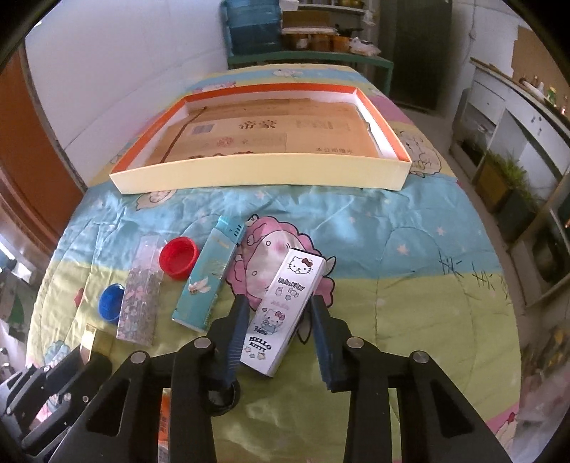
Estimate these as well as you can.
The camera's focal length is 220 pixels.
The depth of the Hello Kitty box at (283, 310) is 5 inches.
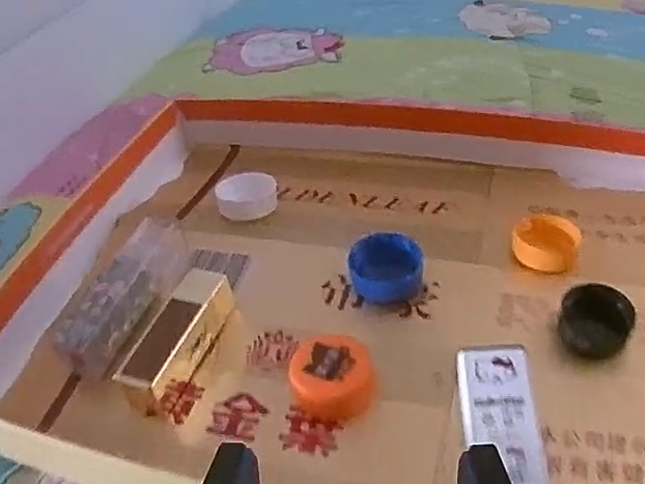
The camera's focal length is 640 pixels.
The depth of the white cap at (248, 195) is 12 inches.
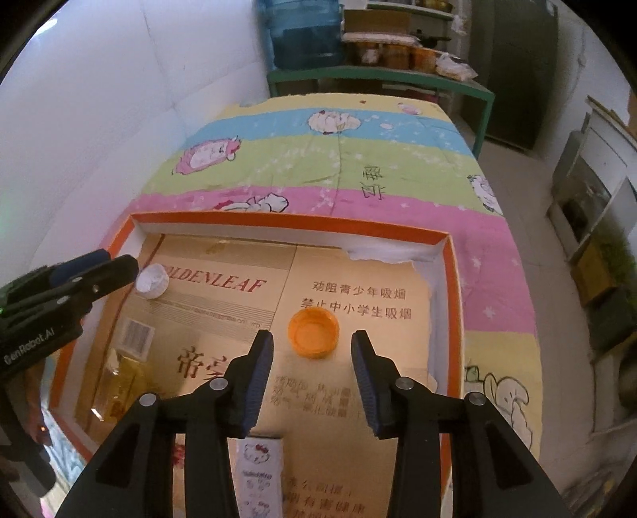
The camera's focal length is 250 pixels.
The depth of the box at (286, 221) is 7 inches.
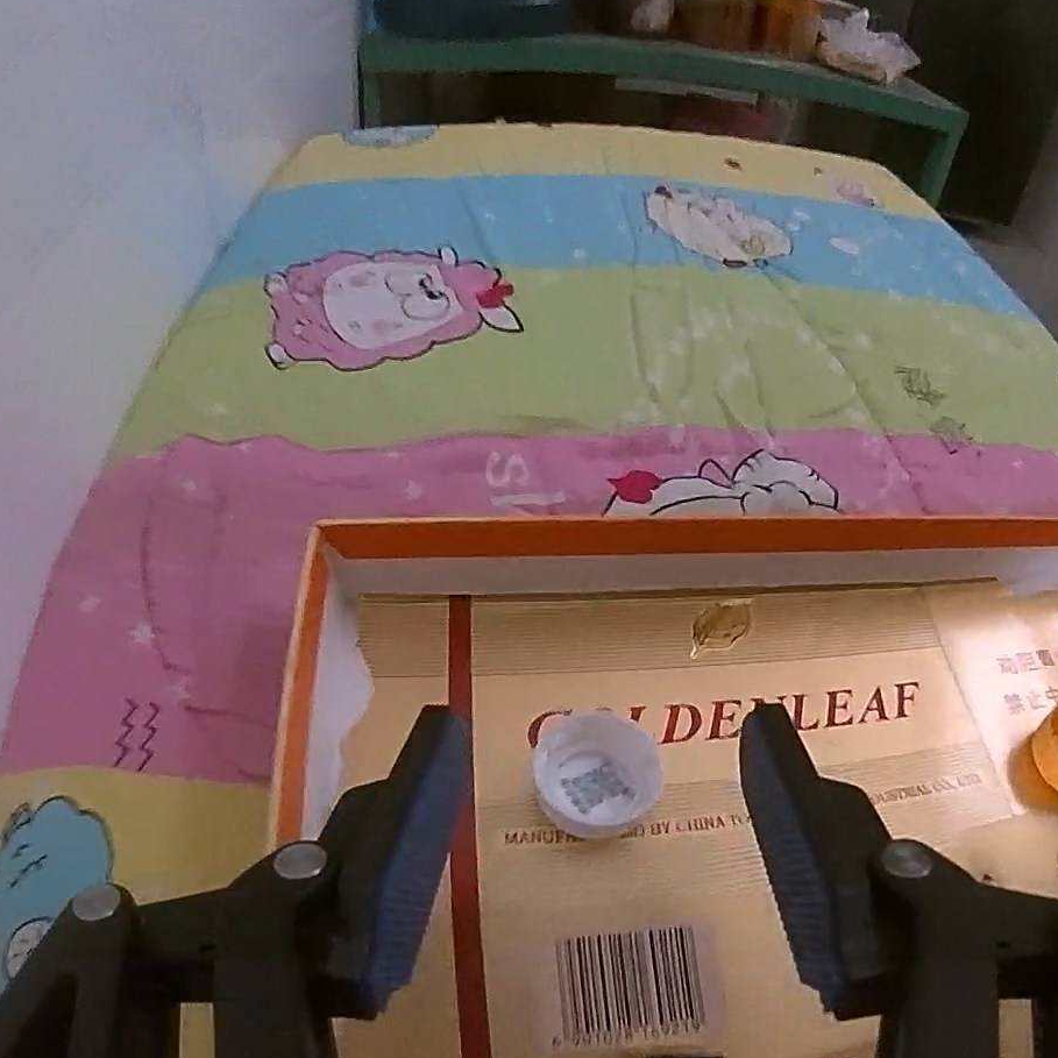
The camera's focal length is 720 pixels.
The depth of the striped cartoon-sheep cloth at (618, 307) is 12 inches.
